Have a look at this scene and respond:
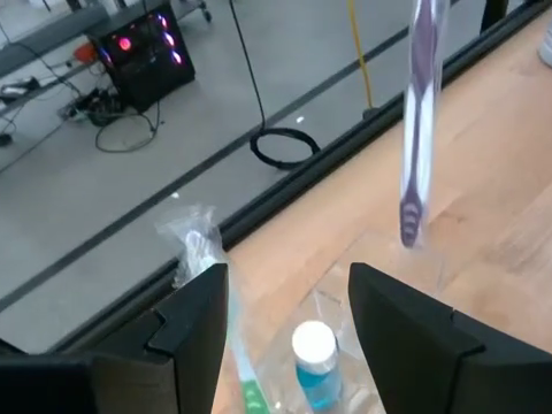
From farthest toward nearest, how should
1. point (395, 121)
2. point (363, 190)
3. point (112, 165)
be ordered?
point (112, 165)
point (395, 121)
point (363, 190)

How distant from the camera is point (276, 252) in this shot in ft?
1.134

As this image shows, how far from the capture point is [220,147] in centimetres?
184.1

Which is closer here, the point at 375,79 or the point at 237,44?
the point at 375,79

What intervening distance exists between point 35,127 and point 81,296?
5.129ft

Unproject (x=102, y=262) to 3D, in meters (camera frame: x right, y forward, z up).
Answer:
(-0.722, 1.501, -0.232)

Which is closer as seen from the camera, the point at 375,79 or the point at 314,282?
the point at 314,282

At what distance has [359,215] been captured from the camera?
35.7 centimetres

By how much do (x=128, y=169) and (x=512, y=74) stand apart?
5.800ft

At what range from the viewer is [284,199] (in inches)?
14.75

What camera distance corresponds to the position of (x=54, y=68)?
2.265 meters

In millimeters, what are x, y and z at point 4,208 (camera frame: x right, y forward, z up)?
(-1451, 1880, -9)

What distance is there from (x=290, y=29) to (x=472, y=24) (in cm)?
108.3

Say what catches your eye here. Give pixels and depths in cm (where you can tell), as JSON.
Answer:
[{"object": "blue toothpaste tube", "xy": [313, 352], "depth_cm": 18.6}, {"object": "green toothbrush", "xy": [248, 393]}]

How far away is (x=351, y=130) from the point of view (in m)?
0.410

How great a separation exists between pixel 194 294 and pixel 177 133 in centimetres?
202.7

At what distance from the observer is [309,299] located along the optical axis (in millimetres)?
309

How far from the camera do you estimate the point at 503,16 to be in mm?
548
